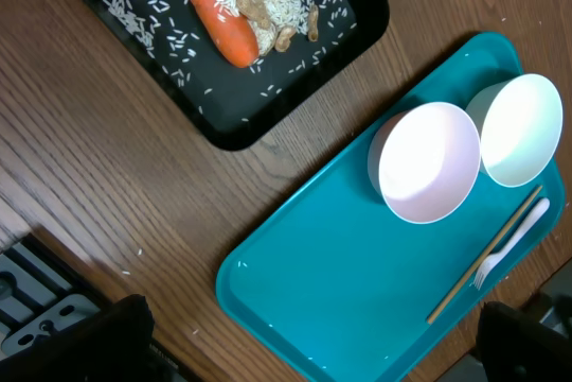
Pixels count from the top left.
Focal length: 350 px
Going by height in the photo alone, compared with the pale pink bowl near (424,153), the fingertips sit lower.
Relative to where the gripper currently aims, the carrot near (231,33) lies 0.062 m to the left and 0.066 m up.
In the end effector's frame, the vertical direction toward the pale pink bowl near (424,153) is down.
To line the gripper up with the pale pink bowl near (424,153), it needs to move 0.117 m to the right.
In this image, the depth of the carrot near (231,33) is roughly 0.257 m.
